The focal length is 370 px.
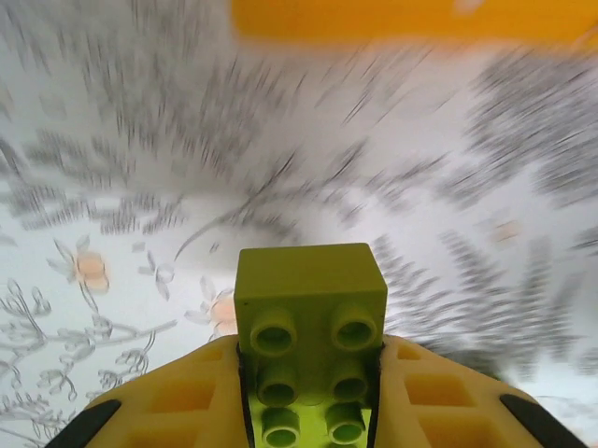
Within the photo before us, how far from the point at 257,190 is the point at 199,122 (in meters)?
0.03

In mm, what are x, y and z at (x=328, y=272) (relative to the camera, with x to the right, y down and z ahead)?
(6, 11, 85)

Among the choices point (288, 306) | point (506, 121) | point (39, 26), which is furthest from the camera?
point (506, 121)

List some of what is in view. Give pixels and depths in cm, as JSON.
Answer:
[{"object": "light green lego", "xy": [310, 322], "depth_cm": 8.1}, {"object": "yellow-orange bin", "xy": [411, 19], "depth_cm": 12.8}]

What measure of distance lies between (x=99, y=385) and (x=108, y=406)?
12.6cm

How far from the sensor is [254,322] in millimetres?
79

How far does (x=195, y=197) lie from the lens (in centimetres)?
14.1

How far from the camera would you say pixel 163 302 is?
6.04 inches

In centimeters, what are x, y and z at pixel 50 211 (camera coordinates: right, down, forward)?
(-9.7, -0.5, 13.8)

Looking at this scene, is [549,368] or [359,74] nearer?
[359,74]

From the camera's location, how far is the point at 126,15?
0.12m

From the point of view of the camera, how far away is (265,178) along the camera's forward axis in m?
0.14

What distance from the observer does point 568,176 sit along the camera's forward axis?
0.495 ft

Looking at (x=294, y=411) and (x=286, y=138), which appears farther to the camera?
(x=286, y=138)

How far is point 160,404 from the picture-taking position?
0.07 metres

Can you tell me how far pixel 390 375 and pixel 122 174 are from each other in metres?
0.12

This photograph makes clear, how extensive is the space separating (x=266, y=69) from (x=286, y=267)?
79 millimetres

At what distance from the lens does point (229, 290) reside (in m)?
0.15
